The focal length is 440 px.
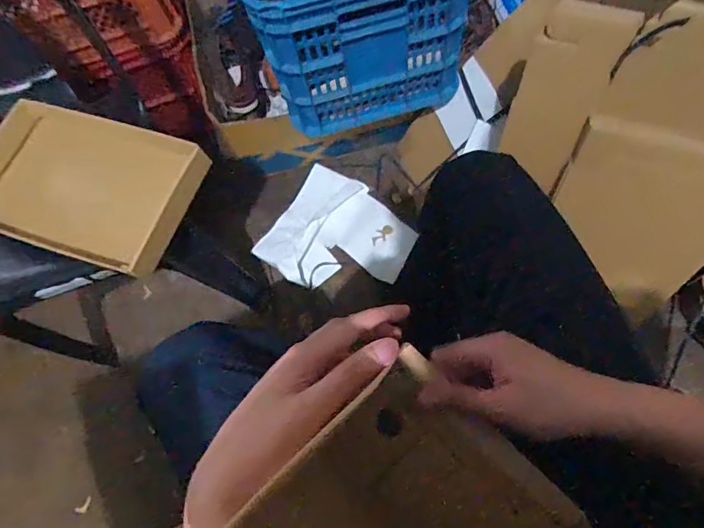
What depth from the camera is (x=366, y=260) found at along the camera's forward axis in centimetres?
108.0

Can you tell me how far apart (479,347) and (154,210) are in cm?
53.8

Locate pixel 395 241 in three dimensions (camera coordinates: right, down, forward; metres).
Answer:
(0.110, -0.056, 1.093)

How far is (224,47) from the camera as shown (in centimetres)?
100.2

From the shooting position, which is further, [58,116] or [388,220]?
[388,220]

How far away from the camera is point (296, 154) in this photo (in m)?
1.11

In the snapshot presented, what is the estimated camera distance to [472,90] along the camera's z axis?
0.88 meters

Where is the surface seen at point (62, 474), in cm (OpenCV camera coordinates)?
(-59.5, 43.8, 98.9)

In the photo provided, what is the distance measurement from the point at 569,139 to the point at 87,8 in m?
0.88

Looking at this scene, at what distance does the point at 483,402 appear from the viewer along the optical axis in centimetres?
34.5

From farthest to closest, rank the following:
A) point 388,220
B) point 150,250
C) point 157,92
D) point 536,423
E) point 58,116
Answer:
point 388,220 → point 157,92 → point 58,116 → point 150,250 → point 536,423

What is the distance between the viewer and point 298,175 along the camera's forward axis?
1.13 m

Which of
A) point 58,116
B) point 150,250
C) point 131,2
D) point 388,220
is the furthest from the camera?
point 388,220

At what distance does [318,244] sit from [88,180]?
492 mm

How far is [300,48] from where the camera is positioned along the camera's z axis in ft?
2.29

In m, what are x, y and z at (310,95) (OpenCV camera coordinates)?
(-0.070, -0.300, 0.804)

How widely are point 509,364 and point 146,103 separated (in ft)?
3.03

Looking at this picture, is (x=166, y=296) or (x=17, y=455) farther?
(x=166, y=296)

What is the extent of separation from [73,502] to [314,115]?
945 mm

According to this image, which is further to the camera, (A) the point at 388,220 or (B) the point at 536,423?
(A) the point at 388,220

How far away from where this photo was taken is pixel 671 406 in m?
0.29

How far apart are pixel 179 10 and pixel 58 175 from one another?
1.448ft

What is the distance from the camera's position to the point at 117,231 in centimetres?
70.6
